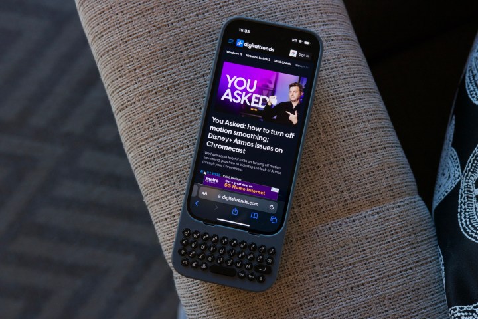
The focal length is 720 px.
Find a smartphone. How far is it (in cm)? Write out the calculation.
Position in the image: (247, 154)
Edge pixels: (220, 284), (275, 24)
Apparent size = √((275 − 220)² + (284 − 24)²) = 266 px
True size ≈ 18.4 cm
Distance from the camera = focal length × true size ÷ apparent size = 720 × 18.4 ÷ 266 = 49.8 cm
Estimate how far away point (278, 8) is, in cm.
52.5
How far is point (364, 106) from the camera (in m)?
0.524
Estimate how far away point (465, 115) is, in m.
0.517
